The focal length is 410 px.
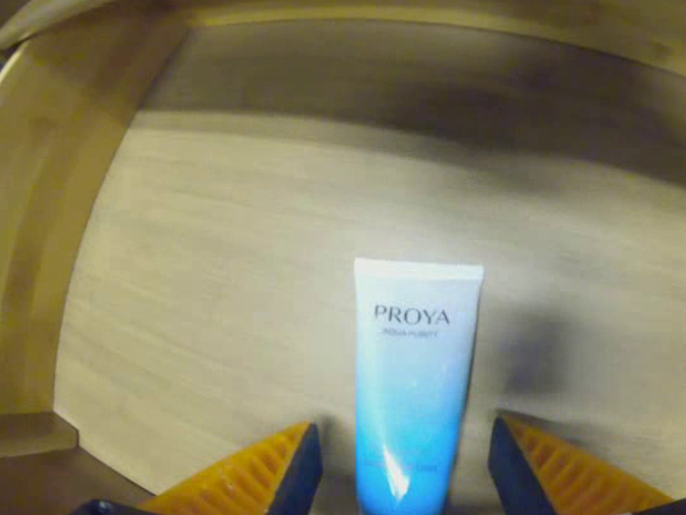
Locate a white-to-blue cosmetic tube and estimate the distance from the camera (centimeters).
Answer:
(411, 401), 13.6 centimeters

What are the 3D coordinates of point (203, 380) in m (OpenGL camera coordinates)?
(-0.065, -0.062, -0.171)

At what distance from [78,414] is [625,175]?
1.043ft

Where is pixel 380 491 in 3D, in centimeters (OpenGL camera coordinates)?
(1.0, -9.9, -12.8)

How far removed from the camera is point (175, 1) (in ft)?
0.650

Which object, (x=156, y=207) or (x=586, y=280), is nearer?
(x=586, y=280)

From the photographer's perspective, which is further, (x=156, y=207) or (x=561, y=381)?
(x=156, y=207)

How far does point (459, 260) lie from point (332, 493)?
12.6 centimetres

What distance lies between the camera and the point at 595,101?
155 millimetres

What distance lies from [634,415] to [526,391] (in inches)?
2.01

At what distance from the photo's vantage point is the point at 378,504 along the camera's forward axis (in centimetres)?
12.7

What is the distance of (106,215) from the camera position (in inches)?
8.12

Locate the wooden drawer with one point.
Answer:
(0, 222)

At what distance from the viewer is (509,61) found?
170 millimetres

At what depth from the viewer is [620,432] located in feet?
0.406

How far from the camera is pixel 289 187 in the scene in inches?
7.17

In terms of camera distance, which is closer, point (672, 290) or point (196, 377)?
point (672, 290)

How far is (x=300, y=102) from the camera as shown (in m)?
0.192

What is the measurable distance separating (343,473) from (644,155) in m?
0.210
